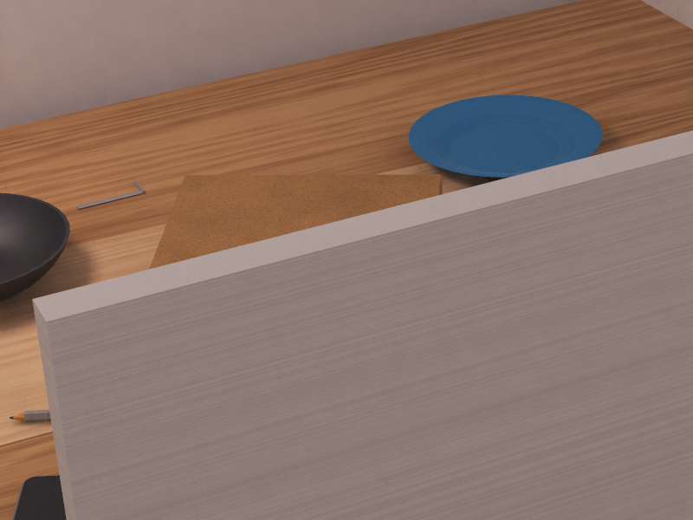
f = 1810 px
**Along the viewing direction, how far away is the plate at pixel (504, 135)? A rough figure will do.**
About 1.7 m from the camera.

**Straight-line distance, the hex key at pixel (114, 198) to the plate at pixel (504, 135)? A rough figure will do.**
It's about 0.4 m.

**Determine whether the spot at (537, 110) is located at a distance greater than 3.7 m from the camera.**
no

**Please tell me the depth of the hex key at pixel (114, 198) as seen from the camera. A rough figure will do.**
The camera is 1.6 m from the hex key at pixel (114, 198).

